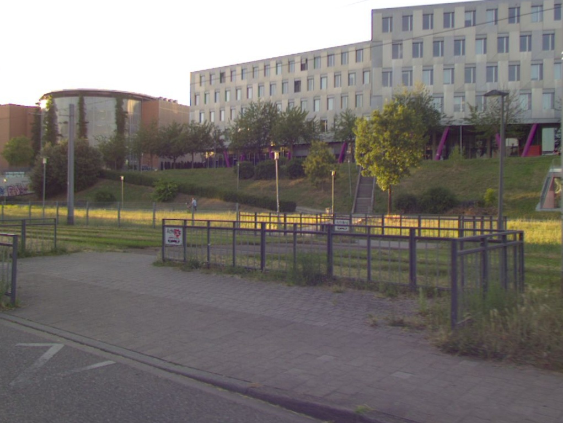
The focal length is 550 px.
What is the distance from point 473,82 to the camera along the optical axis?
2905 inches

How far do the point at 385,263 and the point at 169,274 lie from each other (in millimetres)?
4483

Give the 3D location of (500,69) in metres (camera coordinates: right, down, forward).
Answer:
(28.75, -18.18, 73.01)

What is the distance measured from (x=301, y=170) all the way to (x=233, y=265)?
202 ft

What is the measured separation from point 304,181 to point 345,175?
17.7ft

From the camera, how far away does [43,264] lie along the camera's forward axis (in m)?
12.2

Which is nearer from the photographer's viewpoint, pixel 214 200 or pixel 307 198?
pixel 307 198

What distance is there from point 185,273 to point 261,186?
62.7 metres

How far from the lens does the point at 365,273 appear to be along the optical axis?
9057mm

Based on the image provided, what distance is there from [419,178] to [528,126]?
14718mm

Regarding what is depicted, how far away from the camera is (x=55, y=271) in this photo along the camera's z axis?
11106 mm

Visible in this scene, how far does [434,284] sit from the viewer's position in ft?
28.3

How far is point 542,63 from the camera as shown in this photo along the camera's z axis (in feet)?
236

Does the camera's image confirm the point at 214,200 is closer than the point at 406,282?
No

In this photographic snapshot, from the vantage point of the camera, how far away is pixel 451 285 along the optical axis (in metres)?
8.44

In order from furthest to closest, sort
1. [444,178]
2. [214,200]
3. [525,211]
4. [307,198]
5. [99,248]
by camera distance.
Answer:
1. [214,200]
2. [307,198]
3. [444,178]
4. [525,211]
5. [99,248]

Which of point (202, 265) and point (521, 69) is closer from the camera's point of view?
point (202, 265)

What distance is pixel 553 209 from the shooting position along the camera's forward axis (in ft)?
186

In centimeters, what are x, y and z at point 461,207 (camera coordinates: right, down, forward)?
(1699, -41, 5289)

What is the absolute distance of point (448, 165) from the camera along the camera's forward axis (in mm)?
64967

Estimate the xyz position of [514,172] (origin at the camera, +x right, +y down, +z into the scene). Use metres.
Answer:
(24.33, -4.04, 58.61)

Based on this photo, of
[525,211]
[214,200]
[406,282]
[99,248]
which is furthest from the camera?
[214,200]

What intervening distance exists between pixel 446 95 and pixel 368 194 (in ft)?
71.2
